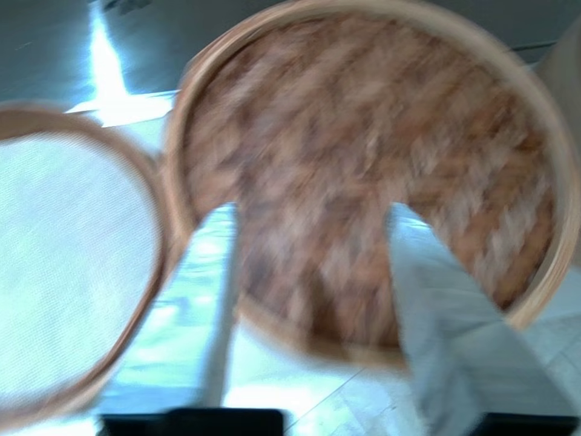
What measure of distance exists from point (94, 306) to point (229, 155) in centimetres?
19.0

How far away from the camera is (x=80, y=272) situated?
34.8 centimetres

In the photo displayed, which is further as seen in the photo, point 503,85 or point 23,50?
point 23,50

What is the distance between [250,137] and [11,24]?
426 millimetres

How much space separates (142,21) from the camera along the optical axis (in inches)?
19.31

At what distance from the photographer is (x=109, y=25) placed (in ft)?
1.597

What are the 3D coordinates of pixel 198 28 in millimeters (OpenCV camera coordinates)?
(-117, -240, 490)

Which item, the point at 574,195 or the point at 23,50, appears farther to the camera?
the point at 23,50

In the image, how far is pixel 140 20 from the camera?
49.1 centimetres

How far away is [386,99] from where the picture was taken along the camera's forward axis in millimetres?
299

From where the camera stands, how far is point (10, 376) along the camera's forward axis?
1.051 feet

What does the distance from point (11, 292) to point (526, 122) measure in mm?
453

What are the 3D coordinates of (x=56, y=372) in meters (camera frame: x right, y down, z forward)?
(-0.199, 0.131, 0.323)

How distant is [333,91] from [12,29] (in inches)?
17.73

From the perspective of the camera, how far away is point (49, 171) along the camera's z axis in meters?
0.371

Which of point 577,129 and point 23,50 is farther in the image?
point 23,50

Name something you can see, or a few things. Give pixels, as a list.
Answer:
- bamboo steamer lid (370, 175)

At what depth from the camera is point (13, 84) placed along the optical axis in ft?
1.499
